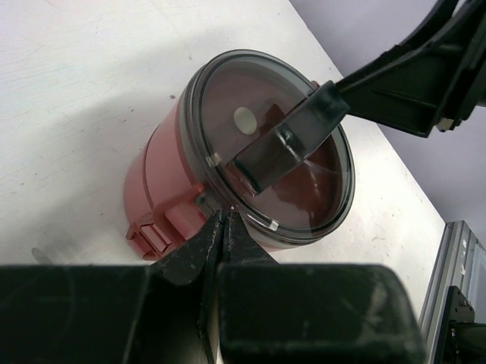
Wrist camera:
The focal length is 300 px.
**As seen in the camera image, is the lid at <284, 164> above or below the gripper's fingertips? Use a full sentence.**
The lid at <284, 164> appears above the gripper's fingertips in the camera image.

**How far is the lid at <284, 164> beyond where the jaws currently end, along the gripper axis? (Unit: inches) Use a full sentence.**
Along the gripper's pointing direction, the lid at <284, 164> lies ahead of the fingertips by 1.3 in.

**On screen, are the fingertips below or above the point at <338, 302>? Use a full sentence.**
The fingertips appear above the point at <338, 302> in the picture.

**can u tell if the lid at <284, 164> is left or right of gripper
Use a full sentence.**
To center on the lid at <284, 164>, the arm must translate right.

